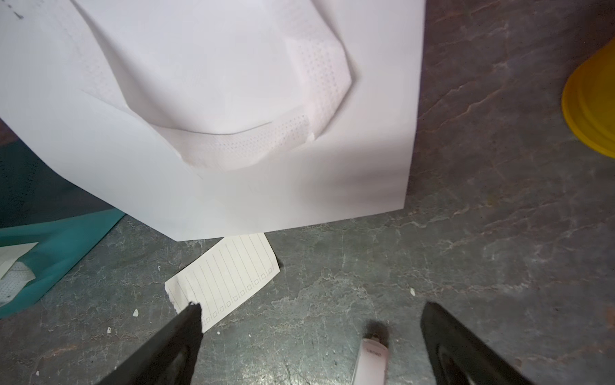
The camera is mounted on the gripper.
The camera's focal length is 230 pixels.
farthest of the point at [451, 337] and the point at [333, 247] ... the point at [333, 247]
more distant of the point at [431, 119] / the point at [471, 322] ... the point at [431, 119]
farther of the point at [541, 249] and the point at [479, 120] ... the point at [479, 120]
the point at [565, 366] distance from viewpoint ... 0.16 meters
